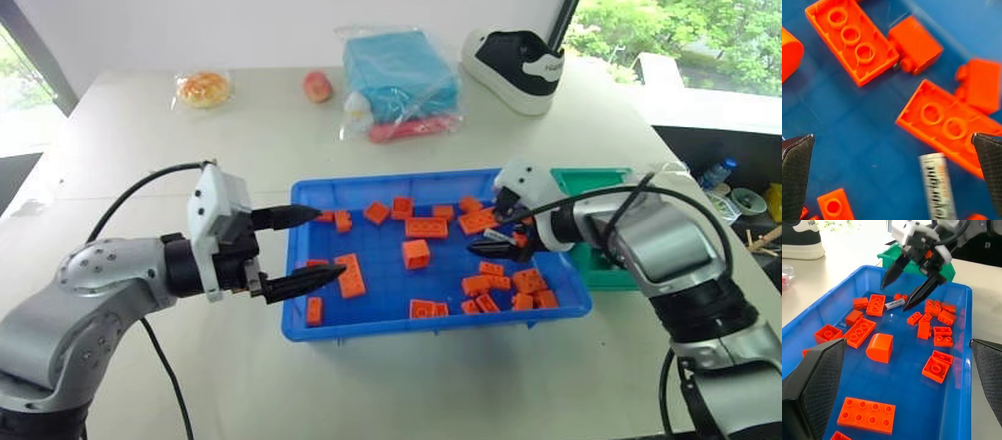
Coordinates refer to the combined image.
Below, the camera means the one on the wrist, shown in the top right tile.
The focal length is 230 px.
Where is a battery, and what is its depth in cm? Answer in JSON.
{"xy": [939, 204], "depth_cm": 12.1}
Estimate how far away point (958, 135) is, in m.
0.13
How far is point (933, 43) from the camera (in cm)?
14.2
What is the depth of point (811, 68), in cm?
15.1
